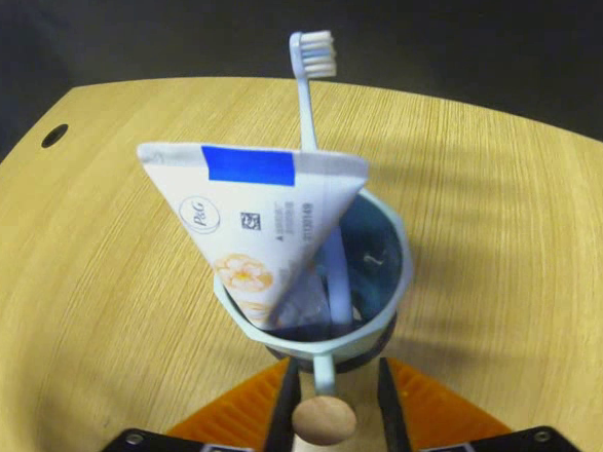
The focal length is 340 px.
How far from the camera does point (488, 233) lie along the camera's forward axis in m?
0.26

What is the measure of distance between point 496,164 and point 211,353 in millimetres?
342

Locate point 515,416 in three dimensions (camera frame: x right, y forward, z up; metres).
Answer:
(0.167, 0.181, -0.176)

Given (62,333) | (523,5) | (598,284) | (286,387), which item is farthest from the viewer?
(62,333)

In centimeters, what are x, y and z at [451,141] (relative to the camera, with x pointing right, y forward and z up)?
(15.8, 31.4, 10.3)

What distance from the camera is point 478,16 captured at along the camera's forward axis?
0.20m

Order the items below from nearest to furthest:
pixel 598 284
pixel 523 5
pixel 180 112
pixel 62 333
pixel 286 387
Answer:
pixel 286 387 → pixel 523 5 → pixel 598 284 → pixel 62 333 → pixel 180 112

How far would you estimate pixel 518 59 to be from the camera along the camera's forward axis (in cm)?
21.8

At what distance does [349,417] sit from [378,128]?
31.3cm

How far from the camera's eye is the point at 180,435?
0.07 metres

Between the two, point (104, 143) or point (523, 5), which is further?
point (104, 143)

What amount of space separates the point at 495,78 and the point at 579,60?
0.10 metres

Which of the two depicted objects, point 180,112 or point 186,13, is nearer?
point 186,13

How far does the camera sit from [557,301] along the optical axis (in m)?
0.22

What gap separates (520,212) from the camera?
0.27m

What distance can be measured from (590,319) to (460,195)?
0.19 meters

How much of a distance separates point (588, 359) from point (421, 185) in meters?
0.25

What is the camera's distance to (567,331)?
20.6 cm

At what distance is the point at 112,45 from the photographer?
14.15 inches

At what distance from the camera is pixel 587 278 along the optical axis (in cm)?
22.3

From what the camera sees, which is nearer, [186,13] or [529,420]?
[529,420]

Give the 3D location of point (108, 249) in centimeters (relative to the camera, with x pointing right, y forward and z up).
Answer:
(-21.5, 32.0, -2.9)

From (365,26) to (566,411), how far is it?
445 millimetres
